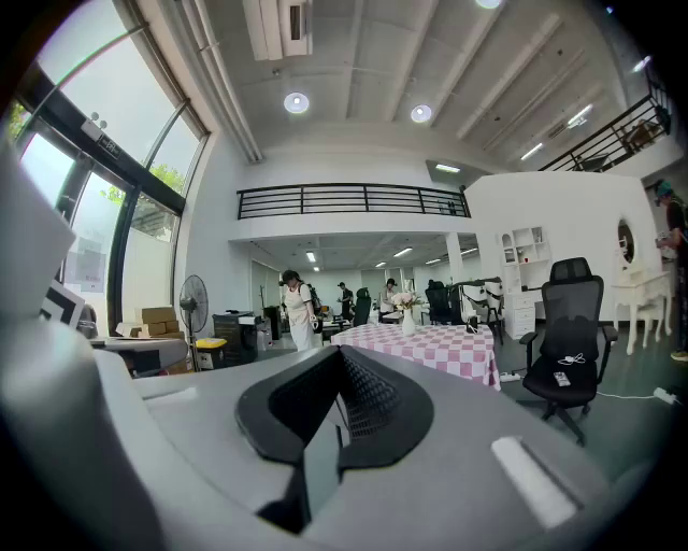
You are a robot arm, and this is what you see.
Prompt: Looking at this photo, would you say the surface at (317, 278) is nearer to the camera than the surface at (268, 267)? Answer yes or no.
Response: No

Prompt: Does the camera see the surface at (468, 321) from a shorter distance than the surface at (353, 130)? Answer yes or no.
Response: Yes

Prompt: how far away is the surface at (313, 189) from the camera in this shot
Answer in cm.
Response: About 369 centimetres.

